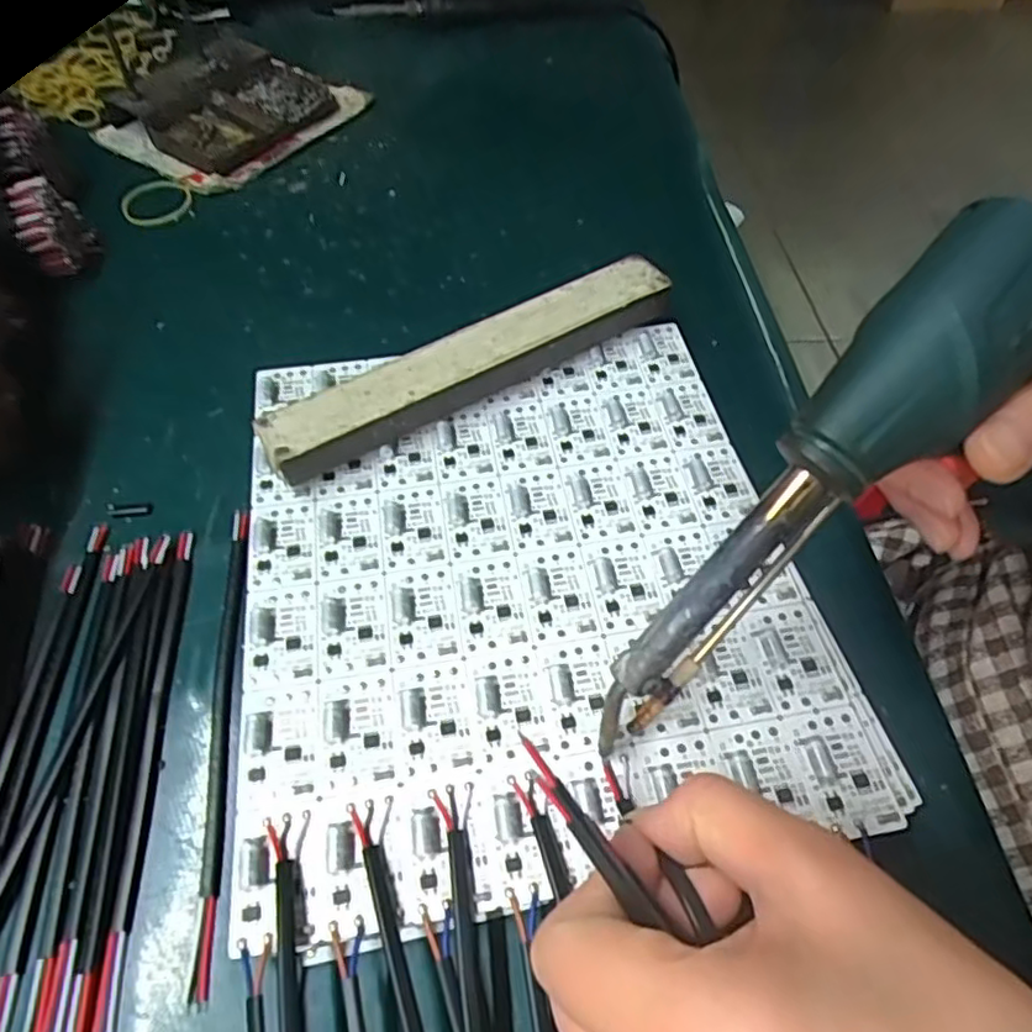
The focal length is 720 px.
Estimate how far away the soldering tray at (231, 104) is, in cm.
49.8
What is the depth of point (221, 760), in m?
0.26
